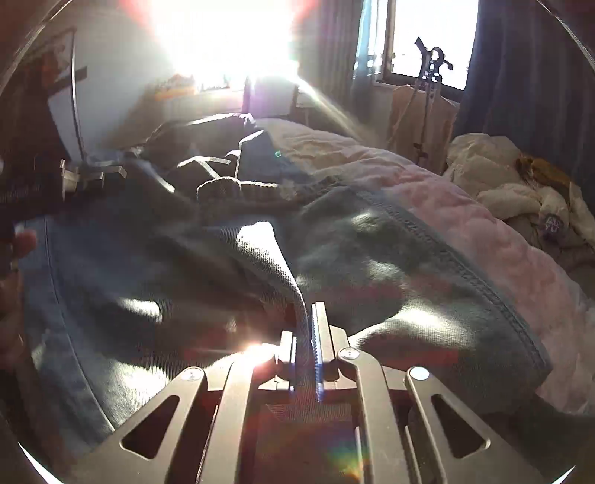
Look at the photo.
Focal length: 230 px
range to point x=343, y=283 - 5.5 inches.
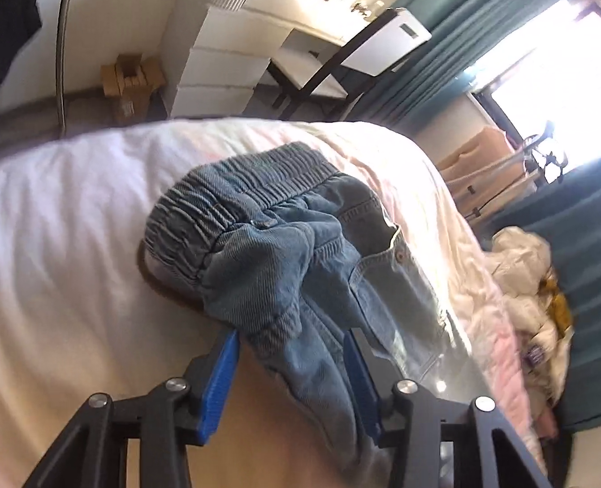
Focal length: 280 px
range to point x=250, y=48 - 30.8 inches.
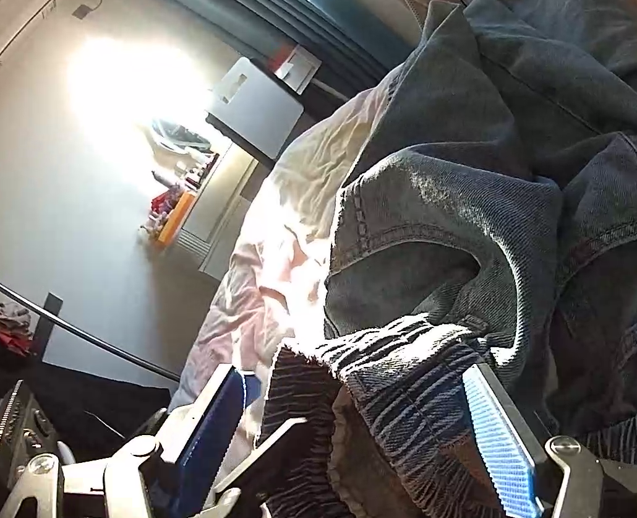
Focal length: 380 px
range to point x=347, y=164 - 20.5 inches.
